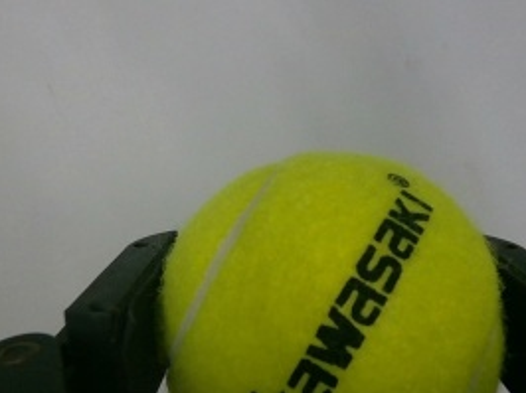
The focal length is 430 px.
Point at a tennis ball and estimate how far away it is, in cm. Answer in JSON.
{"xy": [333, 336], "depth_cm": 6.3}
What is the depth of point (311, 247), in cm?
6.6
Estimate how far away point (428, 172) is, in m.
0.205
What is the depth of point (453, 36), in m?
0.209
